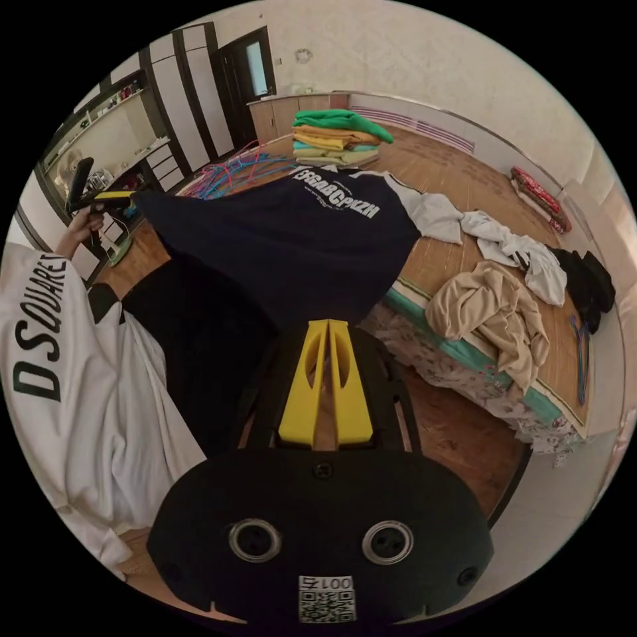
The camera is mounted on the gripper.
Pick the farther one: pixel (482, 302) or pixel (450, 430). Pixel (450, 430).
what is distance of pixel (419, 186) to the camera 0.538 m.
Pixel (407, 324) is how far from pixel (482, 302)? 0.173 m.
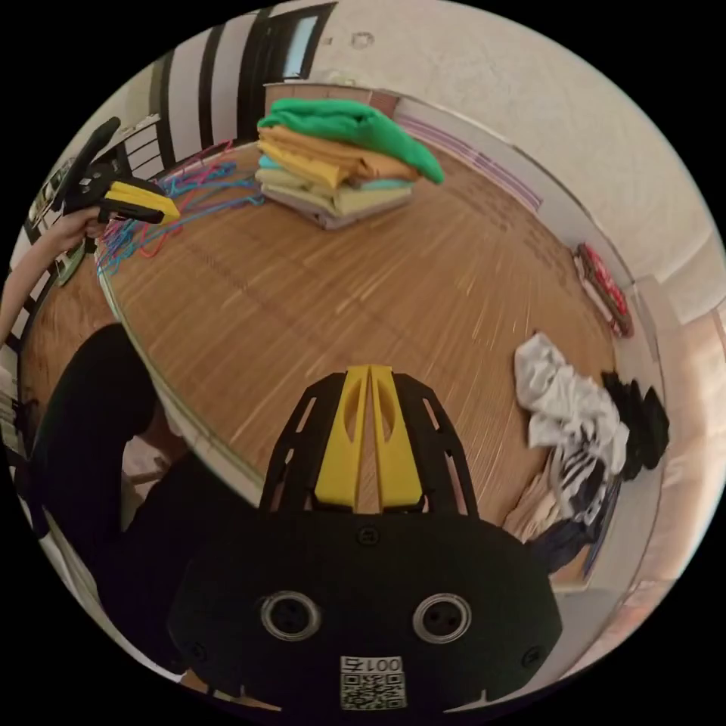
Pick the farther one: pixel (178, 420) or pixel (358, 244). Pixel (358, 244).
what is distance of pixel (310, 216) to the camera 0.356 m.
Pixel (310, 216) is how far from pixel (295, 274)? 0.163 m.
